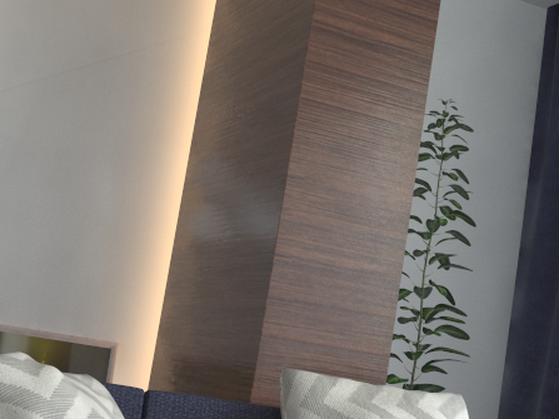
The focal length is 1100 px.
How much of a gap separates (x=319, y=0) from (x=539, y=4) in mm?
1960

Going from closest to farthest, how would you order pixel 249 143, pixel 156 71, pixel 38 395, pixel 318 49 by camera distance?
pixel 38 395 < pixel 318 49 < pixel 249 143 < pixel 156 71

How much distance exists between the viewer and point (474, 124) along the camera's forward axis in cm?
498

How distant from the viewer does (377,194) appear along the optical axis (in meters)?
3.57

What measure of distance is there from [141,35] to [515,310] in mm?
2043

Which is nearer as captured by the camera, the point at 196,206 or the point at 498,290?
the point at 196,206

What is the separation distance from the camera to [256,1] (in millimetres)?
4045

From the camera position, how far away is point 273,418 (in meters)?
2.34

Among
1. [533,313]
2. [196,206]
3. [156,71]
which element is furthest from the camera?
[533,313]

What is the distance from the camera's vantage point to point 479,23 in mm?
5030

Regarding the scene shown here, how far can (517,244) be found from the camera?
16.5 feet

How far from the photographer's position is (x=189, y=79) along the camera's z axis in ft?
15.0

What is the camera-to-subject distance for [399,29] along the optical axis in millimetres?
3645

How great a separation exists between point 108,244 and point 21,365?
2.54 metres

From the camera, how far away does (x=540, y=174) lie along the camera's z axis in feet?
16.3

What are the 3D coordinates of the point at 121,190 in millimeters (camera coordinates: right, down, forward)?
(-628, -75, 4432)

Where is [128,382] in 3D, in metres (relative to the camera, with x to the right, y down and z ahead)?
(-0.60, 0.68, 4.39)

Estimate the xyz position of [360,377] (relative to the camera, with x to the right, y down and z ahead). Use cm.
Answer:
(26, 53, 350)

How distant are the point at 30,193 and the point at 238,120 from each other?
0.91 meters

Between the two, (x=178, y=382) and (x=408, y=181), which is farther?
(x=178, y=382)

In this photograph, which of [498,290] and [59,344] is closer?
[59,344]

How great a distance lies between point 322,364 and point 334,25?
108 centimetres

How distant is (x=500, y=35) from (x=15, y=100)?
2216 mm
